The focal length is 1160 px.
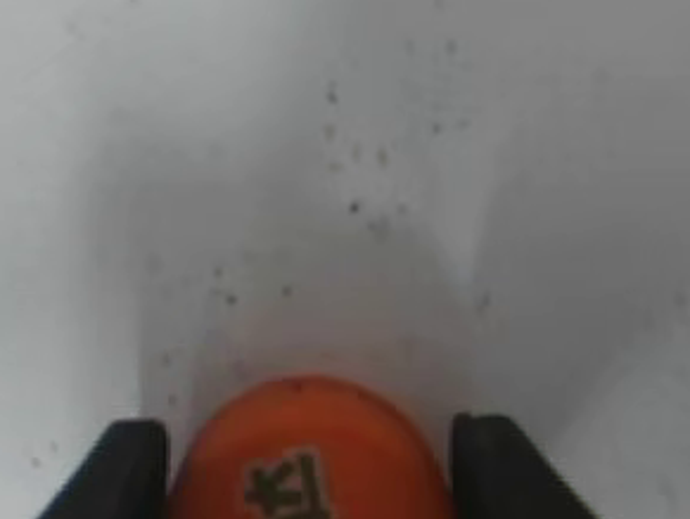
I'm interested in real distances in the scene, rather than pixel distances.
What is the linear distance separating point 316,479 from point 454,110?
36 millimetres

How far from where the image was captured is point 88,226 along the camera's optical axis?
114mm

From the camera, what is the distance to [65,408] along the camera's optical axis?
0.395ft

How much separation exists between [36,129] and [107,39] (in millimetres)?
11

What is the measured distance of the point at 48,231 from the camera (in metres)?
0.115

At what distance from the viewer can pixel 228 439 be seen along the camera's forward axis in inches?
4.15

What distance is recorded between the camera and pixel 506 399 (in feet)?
0.382

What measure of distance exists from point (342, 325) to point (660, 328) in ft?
0.101

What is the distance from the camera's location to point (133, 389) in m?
0.119

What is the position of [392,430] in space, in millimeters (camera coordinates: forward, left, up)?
(107, -4, -16)

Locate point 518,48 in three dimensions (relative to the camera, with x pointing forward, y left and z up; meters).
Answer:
(0.106, -0.016, 0.019)

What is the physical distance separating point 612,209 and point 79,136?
0.051m

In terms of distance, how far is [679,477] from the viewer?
117mm

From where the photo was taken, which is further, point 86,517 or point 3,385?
point 3,385

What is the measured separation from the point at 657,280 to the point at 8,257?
6.4 centimetres

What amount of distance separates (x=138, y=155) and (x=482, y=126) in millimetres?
33

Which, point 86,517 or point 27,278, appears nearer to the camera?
point 86,517

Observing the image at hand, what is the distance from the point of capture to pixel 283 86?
4.28 inches

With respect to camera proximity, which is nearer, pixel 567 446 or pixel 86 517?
pixel 86 517

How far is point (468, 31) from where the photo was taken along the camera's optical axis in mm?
106

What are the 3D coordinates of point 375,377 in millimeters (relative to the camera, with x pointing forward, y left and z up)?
(116, -3, -12)
